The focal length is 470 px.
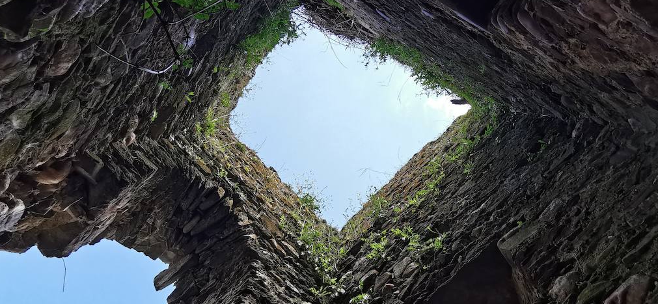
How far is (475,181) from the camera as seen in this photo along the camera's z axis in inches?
217

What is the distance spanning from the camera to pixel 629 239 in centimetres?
253

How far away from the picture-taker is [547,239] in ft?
10.7

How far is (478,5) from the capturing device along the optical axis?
3399 mm

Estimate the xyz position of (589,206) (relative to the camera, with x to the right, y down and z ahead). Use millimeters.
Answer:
(1790, 374, 3143)

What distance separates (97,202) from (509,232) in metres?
3.45

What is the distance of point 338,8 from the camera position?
24.0ft

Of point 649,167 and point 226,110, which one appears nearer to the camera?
point 649,167

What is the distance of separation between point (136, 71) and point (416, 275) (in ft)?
9.68

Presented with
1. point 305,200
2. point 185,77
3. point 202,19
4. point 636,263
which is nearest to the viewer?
point 636,263

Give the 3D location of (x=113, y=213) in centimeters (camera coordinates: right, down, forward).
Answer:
(-202, 58, 451)

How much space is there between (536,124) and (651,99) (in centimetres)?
253

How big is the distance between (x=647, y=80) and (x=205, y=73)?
3.93m

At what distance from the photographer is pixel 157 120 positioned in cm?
476

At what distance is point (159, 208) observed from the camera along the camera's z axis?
503 centimetres

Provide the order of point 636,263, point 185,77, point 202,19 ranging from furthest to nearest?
1. point 185,77
2. point 202,19
3. point 636,263

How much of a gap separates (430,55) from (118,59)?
12.1 feet

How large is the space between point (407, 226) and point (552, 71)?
2.74 m

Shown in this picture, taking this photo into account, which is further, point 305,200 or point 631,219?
point 305,200

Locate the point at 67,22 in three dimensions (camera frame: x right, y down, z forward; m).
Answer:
(-1.33, -0.66, 2.42)

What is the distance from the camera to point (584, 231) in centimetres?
299

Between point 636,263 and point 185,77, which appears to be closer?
point 636,263

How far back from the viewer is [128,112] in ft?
13.2
